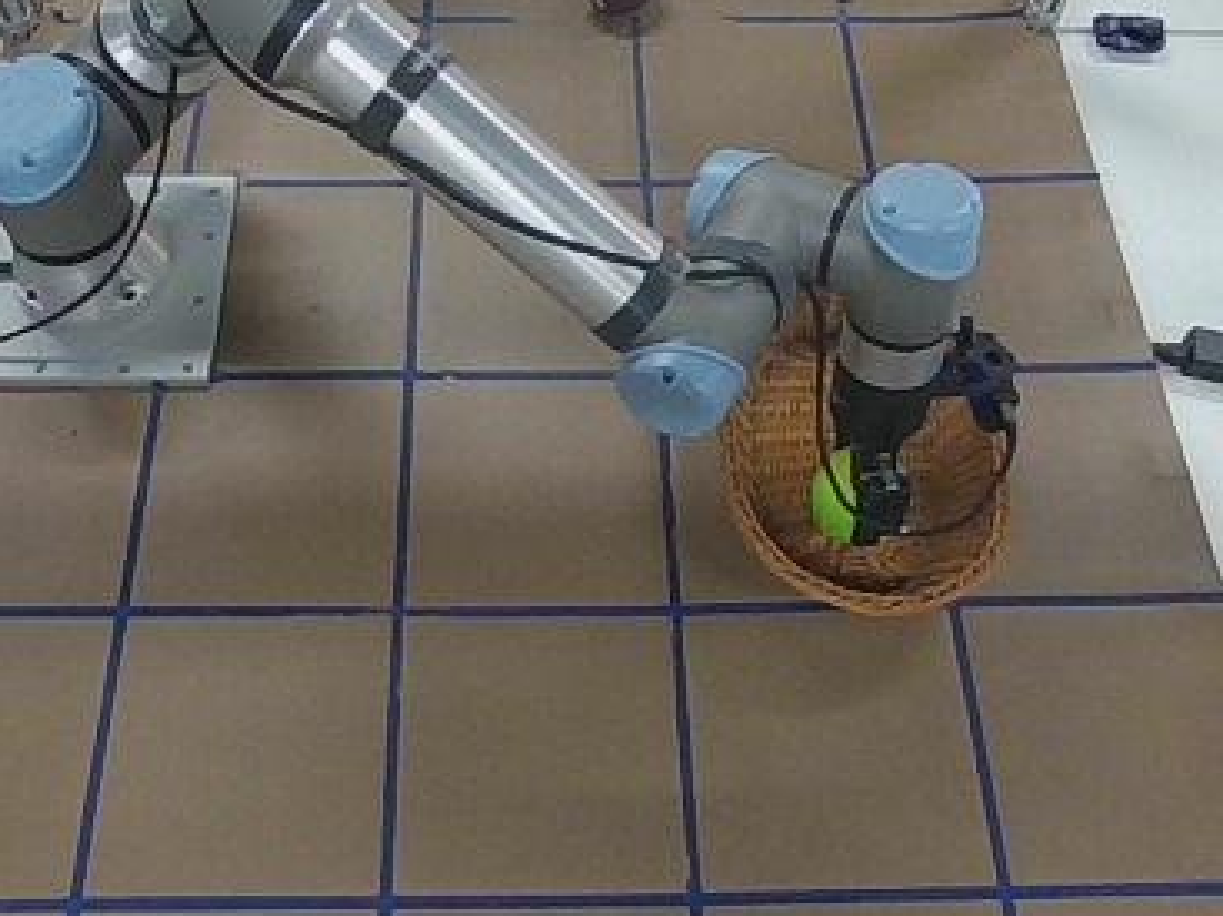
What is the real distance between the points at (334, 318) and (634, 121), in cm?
40.3
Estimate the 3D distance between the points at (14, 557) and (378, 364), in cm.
37.0
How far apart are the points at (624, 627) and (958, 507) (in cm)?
30.5
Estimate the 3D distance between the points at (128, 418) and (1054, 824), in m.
0.88
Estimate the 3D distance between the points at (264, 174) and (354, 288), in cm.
18.0
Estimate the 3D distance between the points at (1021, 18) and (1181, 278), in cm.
34.4
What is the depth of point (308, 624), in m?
1.06
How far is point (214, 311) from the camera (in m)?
1.21
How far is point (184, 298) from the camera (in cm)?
121.6
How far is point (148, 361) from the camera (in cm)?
118.1
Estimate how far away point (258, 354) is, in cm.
119.8
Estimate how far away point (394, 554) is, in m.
1.09
